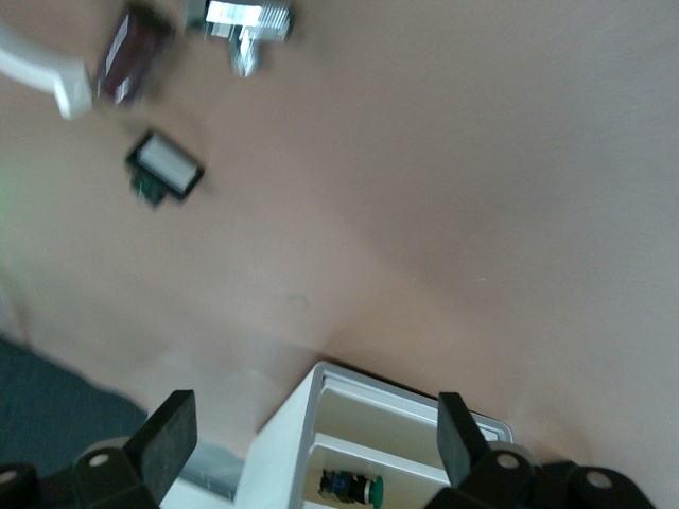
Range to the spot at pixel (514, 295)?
36.8 cm
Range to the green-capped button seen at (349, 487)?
52.2 cm
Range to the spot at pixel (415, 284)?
38.1 cm
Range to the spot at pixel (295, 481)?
40.2 cm
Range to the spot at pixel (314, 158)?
30.1 cm
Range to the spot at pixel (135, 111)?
29.9 cm
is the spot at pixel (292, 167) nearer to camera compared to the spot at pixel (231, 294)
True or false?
True
